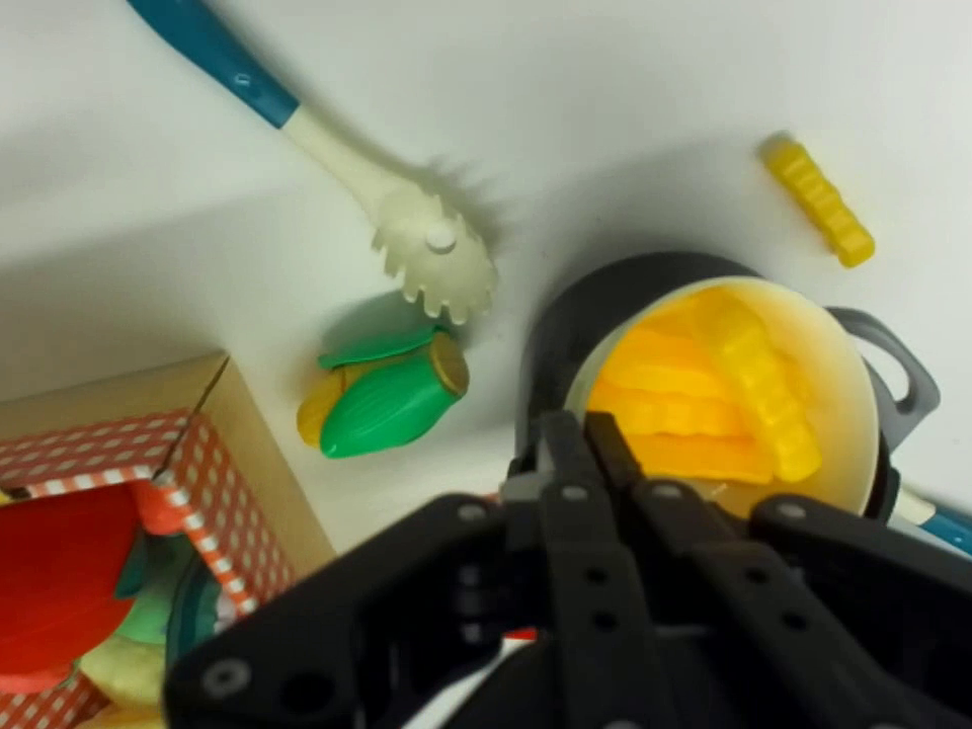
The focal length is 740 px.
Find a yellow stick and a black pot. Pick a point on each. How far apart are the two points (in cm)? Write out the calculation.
Yellow stick: pixel (819, 201), depth ≈ 25.5 cm
Black pot: pixel (584, 323), depth ≈ 25.8 cm
Difference in the image plane ≈ 9.0 cm
Depth difference = 25.8 - 25.5 = 0.3 cm
Straight-line distance = sqrt(difference in the image plane^2 + depth difference^2) = sqrt(9.0^2 + 0.3^2) = 9.0 cm
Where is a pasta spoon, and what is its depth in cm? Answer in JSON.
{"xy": [433, 239], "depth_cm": 27.2}
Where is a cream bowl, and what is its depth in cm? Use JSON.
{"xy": [845, 421], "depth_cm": 18.5}
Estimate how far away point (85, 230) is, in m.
0.294
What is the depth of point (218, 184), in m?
0.279
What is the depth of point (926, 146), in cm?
25.2
